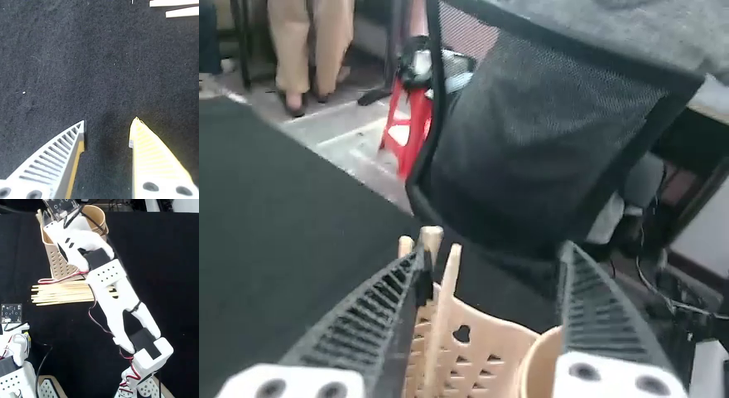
From the camera's point of view, which is nearer: point <418, 170> or point <393, 192>? Answer: point <418, 170>
Check: point <328, 255> nearer than 0.7 meters to camera? Answer: yep
How far is point <304, 307> to point <398, 176>? Measure in m. Number only. Answer: 1.298
Point <261, 297> vs point <398, 176>: is the first one farther from the camera? Answer: nope
Would point <304, 307> be more than 0.2 meters from the camera in this shot? Answer: yep
